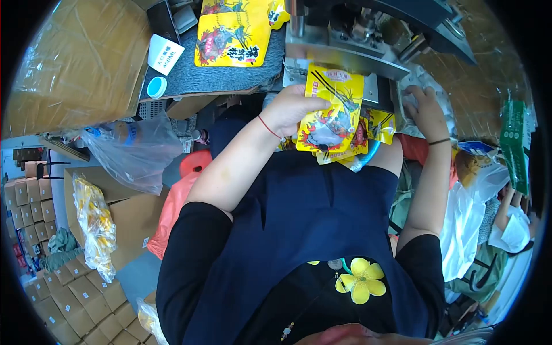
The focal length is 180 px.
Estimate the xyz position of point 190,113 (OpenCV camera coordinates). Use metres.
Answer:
(-0.477, -0.356, 0.941)

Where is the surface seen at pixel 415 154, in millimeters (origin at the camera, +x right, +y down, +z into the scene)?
(731, -91, 677)

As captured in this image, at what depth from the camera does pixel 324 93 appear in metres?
0.295

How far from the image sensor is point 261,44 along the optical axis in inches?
12.94

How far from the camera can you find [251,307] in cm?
15.7

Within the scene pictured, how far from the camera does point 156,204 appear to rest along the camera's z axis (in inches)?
40.17

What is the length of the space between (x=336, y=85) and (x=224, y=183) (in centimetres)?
27.9

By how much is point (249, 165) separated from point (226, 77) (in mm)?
217

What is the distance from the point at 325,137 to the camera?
32.6cm

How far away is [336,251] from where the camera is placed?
0.800 ft

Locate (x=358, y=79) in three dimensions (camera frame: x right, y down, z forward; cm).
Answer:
(17.0, -18.3, 28.3)

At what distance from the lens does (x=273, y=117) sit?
27.7cm

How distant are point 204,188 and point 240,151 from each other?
101 millimetres

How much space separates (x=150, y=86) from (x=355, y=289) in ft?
2.019

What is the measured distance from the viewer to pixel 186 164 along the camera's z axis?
91.2 centimetres

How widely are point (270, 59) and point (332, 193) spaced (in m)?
0.323

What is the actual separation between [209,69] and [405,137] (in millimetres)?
934

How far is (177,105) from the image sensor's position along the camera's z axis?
791 millimetres
